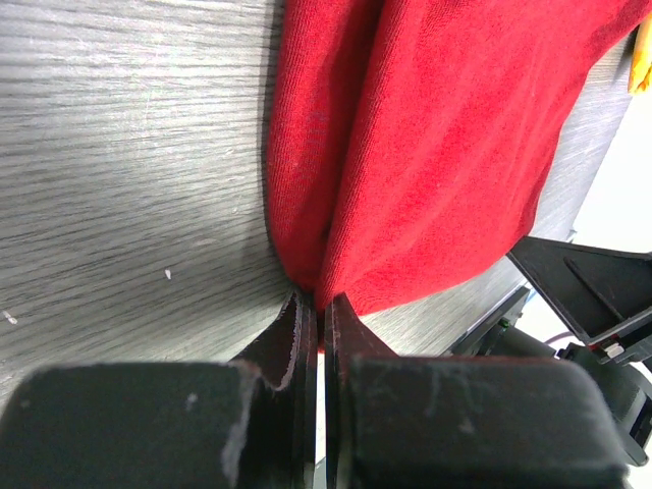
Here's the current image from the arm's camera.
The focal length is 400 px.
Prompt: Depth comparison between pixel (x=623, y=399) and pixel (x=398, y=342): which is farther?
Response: Pixel (x=623, y=399) is the farther one.

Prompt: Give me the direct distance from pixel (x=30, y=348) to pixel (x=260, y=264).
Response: Approximately 6.4 cm.

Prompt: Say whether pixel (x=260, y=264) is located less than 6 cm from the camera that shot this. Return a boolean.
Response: false

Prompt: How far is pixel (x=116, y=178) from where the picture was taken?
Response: About 8.7 cm from the camera.

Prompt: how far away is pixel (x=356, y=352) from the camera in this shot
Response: The camera is 8.4 cm from pixel (x=356, y=352).

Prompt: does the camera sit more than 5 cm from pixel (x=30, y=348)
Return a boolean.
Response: true

